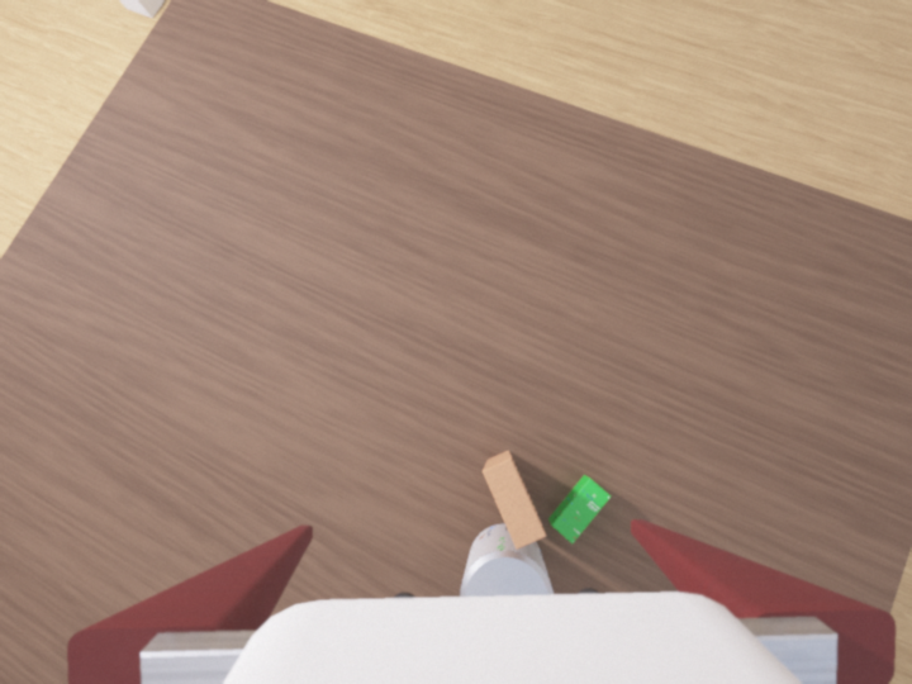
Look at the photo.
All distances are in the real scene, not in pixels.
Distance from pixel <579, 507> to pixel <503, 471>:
5.1 inches
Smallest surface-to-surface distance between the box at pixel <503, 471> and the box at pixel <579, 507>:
0.7 inches
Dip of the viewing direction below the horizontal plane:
78°
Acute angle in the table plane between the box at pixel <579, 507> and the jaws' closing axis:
48°
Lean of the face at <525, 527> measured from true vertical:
90°
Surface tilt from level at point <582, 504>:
0°
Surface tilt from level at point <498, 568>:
0°
